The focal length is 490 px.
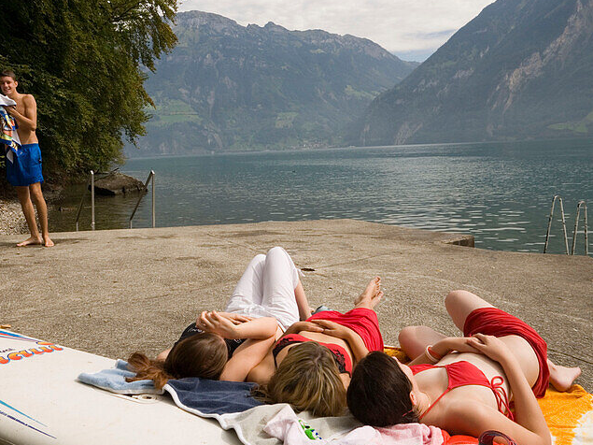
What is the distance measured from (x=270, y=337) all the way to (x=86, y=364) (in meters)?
1.08

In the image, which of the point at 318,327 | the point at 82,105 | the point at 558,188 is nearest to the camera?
the point at 318,327

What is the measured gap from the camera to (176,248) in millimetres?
7557

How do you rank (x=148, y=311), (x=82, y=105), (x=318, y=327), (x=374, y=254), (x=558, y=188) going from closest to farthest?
1. (x=318, y=327)
2. (x=148, y=311)
3. (x=374, y=254)
4. (x=82, y=105)
5. (x=558, y=188)

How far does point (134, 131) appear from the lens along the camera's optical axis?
22231 millimetres

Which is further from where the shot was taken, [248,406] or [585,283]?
[585,283]

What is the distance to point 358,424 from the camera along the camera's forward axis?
2.31m

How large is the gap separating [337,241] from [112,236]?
13.2 ft

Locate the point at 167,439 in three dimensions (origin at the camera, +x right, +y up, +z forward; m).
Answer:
(-0.55, -0.91, 2.08)

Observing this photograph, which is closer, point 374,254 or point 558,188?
point 374,254

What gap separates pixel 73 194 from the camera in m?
26.5

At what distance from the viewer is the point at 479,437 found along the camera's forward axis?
94.1 inches

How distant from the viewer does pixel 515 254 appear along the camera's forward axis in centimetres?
833

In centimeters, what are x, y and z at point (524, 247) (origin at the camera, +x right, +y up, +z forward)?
(737, -76, 1739)

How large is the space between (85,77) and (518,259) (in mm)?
14542

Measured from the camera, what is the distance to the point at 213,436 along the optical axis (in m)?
2.14

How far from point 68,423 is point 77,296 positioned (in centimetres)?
293

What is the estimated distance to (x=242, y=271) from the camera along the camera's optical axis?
6.14 metres

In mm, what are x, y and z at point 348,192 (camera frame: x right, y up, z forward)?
(4076, 2568, 41185)

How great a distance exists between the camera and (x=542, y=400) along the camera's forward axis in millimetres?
3248

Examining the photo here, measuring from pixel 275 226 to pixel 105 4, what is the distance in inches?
429

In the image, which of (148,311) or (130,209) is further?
(130,209)

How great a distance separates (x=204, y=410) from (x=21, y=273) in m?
4.20
